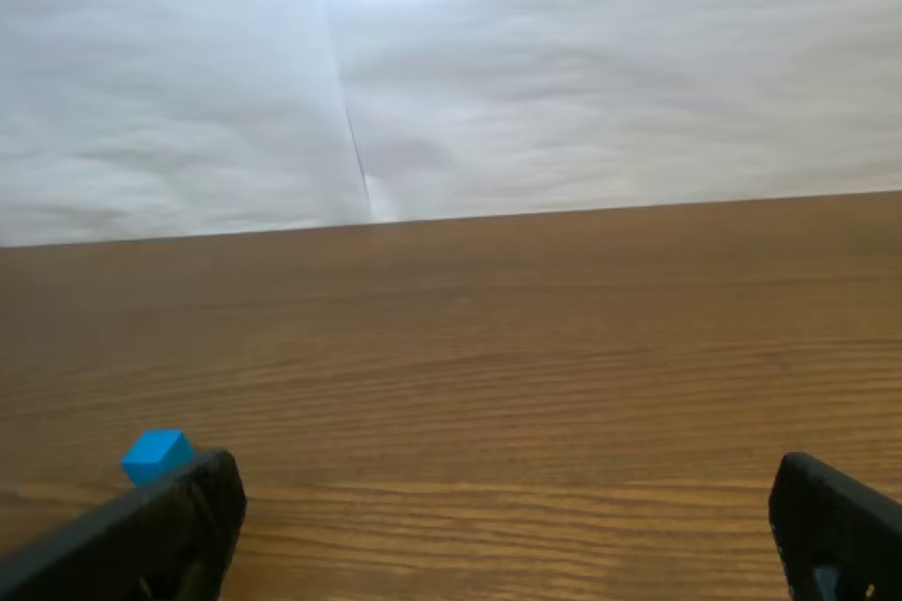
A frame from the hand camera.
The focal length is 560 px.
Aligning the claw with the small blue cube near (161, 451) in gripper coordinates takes 210 mm to the left and 158 mm down.
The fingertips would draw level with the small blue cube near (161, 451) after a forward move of 176 mm.
